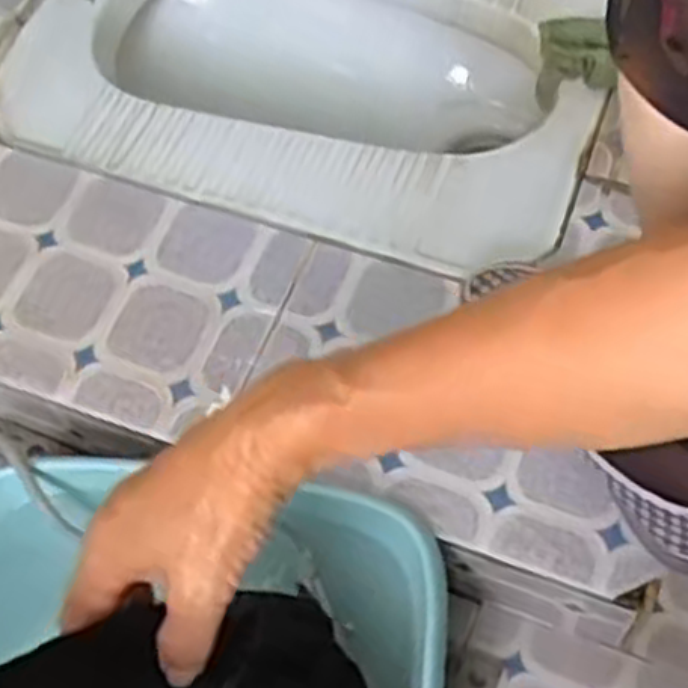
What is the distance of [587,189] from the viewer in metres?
0.768

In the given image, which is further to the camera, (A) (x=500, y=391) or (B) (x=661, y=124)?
(B) (x=661, y=124)

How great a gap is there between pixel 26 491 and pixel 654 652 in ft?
1.426

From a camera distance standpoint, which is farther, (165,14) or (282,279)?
(165,14)

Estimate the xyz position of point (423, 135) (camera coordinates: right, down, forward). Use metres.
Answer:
(0.076, -0.200, 0.998)

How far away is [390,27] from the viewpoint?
93.6cm

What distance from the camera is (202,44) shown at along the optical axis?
974 millimetres

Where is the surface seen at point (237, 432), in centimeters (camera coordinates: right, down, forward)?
(-4.0, 3.4, 40.7)

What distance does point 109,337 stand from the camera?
75.1 cm

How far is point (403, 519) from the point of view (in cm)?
65.2

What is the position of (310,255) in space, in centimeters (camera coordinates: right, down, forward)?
(-2.4, -6.4, 76.4)

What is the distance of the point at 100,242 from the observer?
792mm

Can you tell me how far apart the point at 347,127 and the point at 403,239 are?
0.270 m

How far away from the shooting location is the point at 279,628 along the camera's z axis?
65.4 centimetres

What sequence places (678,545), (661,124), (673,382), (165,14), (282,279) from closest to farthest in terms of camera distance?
(673,382), (661,124), (678,545), (282,279), (165,14)

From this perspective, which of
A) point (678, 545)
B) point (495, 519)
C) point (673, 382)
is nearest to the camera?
point (673, 382)

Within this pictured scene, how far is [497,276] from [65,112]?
15.32 inches

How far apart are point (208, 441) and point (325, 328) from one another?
1.080 ft

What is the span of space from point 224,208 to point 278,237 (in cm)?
5.1

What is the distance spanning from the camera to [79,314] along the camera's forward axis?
0.760m

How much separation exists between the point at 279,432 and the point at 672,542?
0.306 m

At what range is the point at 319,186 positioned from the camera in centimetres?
79.8

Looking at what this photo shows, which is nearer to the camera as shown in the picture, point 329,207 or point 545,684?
point 545,684
